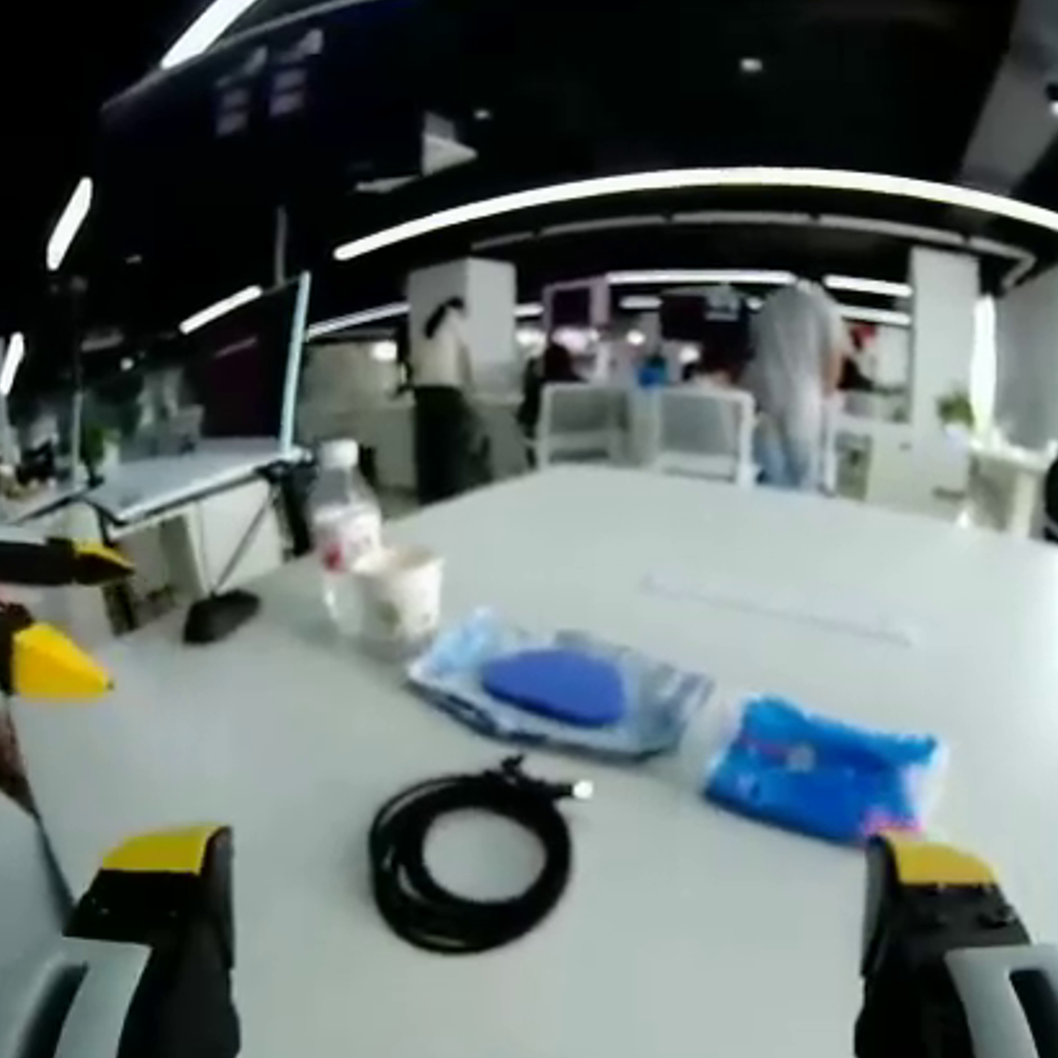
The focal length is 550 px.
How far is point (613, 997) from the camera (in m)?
0.184
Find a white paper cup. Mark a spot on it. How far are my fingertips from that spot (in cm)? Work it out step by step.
Where the fingertips would meet: at (585, 821), depth: about 12.8 cm
White paper cup: at (397, 577), depth: about 41.8 cm
Forward = object depth - fingertip depth = 41.8 - 12.8 = 29.0 cm
Right of the fingertips: about -12.3 cm
Down from the fingertips: about -7.1 cm
Distance = sqrt(forward^2 + right^2 + down^2) = sqrt(29.0^2 + (-12.3)^2 + (-7.1)^2) = 32.3 cm
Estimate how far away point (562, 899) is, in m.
0.235
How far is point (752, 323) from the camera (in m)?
2.407
